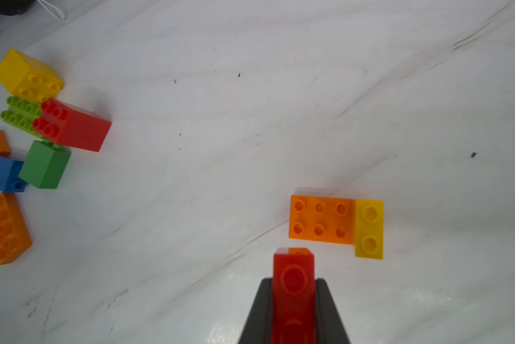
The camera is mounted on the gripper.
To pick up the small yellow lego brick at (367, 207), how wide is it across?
0.016 metres

